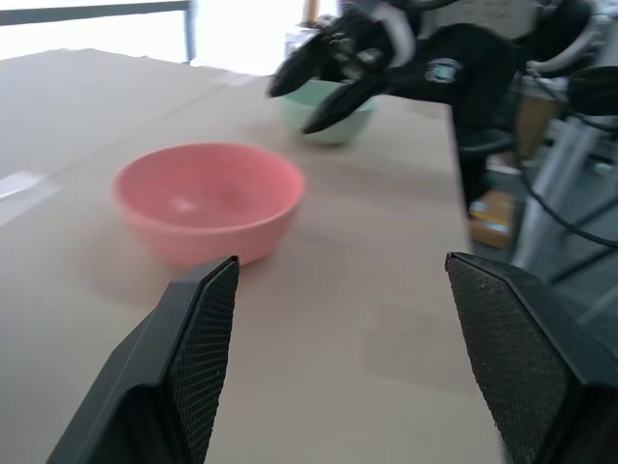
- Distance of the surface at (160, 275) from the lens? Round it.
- 26 cm.
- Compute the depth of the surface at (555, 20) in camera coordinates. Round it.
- 37 cm.
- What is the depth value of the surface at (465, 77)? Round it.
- 81 cm.
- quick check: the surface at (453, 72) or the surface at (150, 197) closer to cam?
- The surface at (150, 197).
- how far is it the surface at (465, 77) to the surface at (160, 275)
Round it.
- 79 cm.
